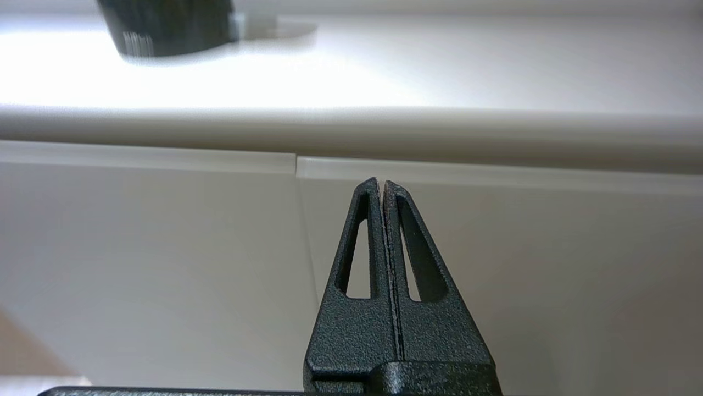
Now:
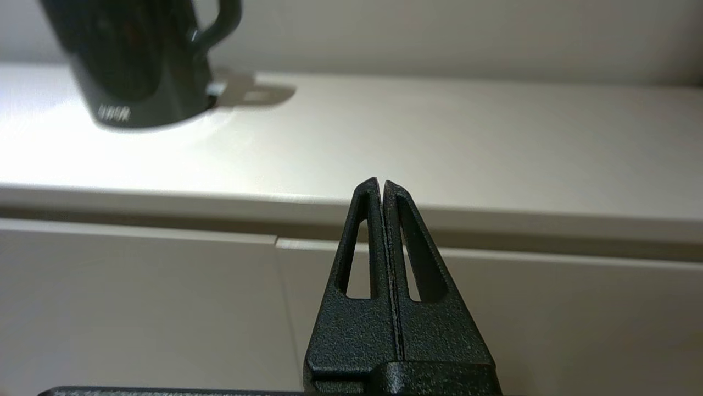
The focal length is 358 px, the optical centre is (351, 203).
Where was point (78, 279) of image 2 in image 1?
[98, 204]
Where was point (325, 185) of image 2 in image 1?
[348, 94]
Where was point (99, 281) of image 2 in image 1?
[119, 206]
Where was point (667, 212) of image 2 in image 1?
out of view
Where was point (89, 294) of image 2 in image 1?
[109, 222]
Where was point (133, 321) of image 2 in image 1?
[151, 255]
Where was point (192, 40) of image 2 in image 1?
out of view
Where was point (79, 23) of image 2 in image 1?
out of view
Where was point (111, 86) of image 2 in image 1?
[133, 10]
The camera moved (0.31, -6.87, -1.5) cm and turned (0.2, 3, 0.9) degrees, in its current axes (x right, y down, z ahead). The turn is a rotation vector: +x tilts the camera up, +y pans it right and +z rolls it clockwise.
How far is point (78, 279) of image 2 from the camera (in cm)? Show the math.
Same point in image 1: (98, 204)
Lens distortion: small
With the camera's turn undone = (98, 204) rotated by (-0.2, -3, -0.9) degrees = (69, 210)
Disparity in y = 210 − 279 = -69 px
Pixels from centre = 210 − 203 = 7 px
Depth = (focal length × move down − pixels from centre × move ahead) ÷ disparity = (358 × (-6.87) − 7 × (-1.5)) ÷ (-69) = (-2459.46 − (-10.5)) ÷ (-69) = -2448.96 ÷ (-69) = 35.5 cm
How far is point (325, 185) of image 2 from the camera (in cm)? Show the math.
Same point in image 1: (348, 94)
Lens distortion: small
With the camera's turn undone = (348, 94) rotated by (-0.2, -3, -0.9) degrees = (328, 95)
Disparity in y = 95 − 185 = -90 px
Pixels from centre = 95 − 203 = -108 px
Depth = (focal length × move down − pixels from centre × move ahead) ÷ disparity = (358 × (-6.87) − (-108) × (-1.5)) ÷ (-90) = (-2459.46 − 162) ÷ (-90) = -2621.46 ÷ (-90) = 29.1 cm
